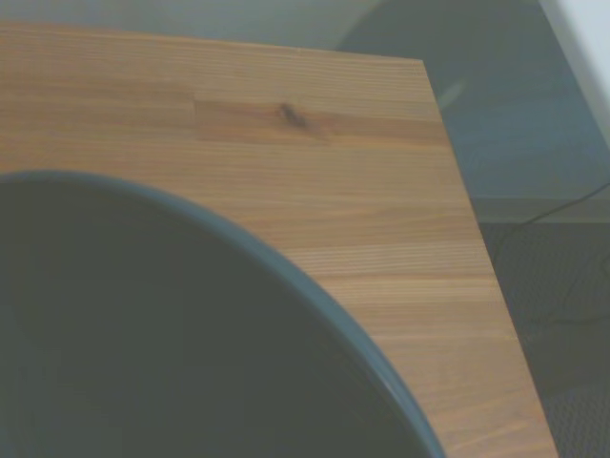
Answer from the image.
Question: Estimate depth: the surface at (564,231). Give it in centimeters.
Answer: 144 cm

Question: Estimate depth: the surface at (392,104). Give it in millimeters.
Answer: 416 mm

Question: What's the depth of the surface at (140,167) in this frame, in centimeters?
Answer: 33 cm

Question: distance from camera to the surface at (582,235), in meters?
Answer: 1.45 m

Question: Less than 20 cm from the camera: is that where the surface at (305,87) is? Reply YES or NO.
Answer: NO

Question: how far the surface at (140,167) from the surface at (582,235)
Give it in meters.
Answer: 1.36 m

